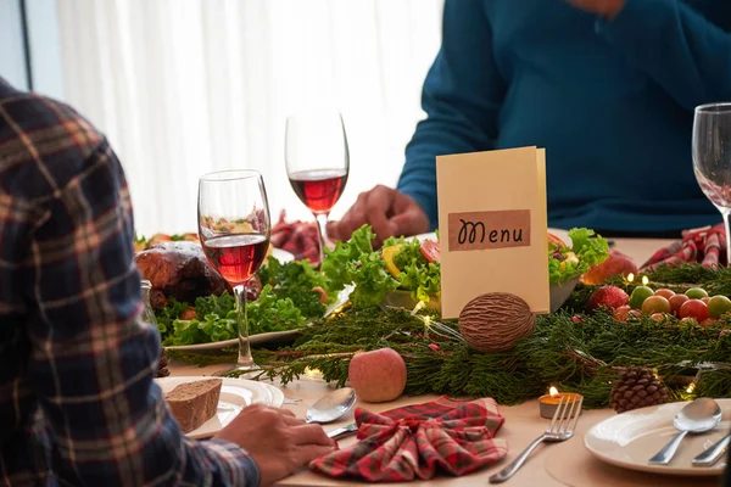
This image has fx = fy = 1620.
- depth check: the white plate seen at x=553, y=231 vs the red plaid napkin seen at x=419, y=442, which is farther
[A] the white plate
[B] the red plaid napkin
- A
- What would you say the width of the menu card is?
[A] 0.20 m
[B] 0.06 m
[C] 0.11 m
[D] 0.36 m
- C
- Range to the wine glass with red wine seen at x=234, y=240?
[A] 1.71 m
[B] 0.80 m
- A
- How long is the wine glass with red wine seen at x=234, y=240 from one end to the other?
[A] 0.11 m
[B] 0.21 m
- B
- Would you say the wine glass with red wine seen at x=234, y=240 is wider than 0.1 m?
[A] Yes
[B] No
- B
